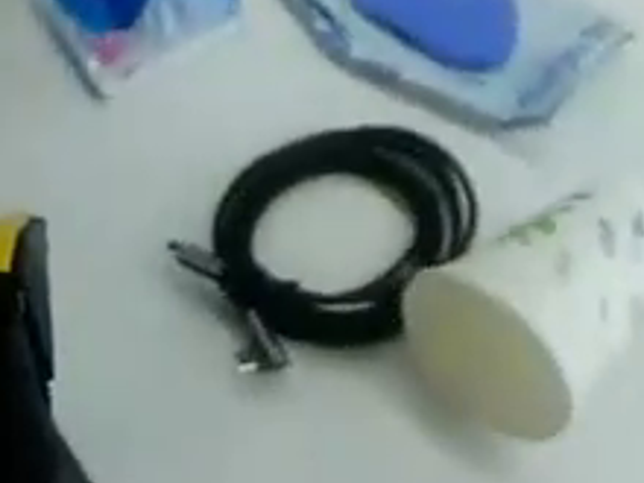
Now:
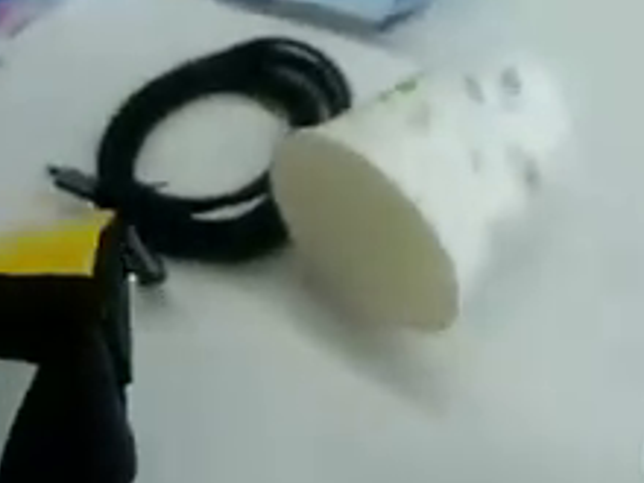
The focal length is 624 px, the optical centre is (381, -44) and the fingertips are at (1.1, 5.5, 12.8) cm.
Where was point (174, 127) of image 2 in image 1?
[291, 205]
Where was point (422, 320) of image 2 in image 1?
[531, 432]
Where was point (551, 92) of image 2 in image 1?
out of view
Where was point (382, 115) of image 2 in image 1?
[523, 258]
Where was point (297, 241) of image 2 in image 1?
[411, 337]
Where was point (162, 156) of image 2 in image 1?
[279, 237]
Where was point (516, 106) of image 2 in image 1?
[642, 253]
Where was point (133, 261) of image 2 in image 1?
[253, 346]
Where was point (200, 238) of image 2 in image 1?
[319, 326]
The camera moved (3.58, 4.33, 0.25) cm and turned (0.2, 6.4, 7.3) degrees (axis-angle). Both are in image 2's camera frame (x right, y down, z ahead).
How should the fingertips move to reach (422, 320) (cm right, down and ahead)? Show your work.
In image 1: (531, 432)
Lens distortion: too large to triangulate
Estimated depth ≈ 15.4 cm
Right of the camera ≈ 1.2 cm
Down from the camera ≈ 10.3 cm
From the fingertips = (right, down, depth) − fingertips = (1.2, 10.3, 15.4) − (1.1, 5.5, 12.8) = (0.1, 4.8, 2.6) cm
Between the fingers? no
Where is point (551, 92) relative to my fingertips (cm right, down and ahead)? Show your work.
In image 1: out of view, so can't triangulate
Estimated depth ≈ 19.6 cm
Right of the camera ≈ 5.6 cm
Down from the camera ≈ 4.5 cm
From the fingertips = (right, down, depth) − fingertips = (5.6, 4.5, 19.6) − (1.1, 5.5, 12.8) = (4.5, -1.0, 6.8) cm
Between the fingers? no
